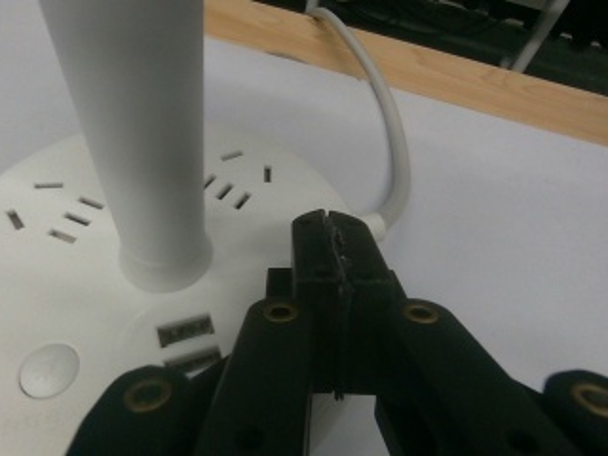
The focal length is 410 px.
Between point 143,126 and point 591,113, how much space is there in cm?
33.1

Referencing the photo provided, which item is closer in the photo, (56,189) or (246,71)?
(56,189)

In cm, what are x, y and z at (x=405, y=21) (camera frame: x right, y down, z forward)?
(42.7, -87.0, 175.6)

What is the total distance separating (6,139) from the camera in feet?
0.53

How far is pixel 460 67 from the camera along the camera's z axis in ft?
1.00

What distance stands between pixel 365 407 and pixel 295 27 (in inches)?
10.64

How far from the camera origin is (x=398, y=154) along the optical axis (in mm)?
194

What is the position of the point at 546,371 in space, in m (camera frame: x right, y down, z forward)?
(0.083, 0.049, 0.145)

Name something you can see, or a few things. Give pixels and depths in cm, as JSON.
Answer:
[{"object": "round button", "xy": [50, 371], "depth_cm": 8.8}, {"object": "stem", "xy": [139, 124], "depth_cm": 6.6}]

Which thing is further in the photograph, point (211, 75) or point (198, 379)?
point (211, 75)

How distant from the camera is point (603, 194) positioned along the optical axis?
0.21 m

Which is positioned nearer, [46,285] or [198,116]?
[198,116]

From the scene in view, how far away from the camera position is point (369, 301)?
0.249 ft

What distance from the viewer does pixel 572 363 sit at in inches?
5.82

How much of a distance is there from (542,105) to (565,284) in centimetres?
17.5

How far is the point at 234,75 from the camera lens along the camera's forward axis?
216 mm

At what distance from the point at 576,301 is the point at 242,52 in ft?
0.66

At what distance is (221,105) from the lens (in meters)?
0.20
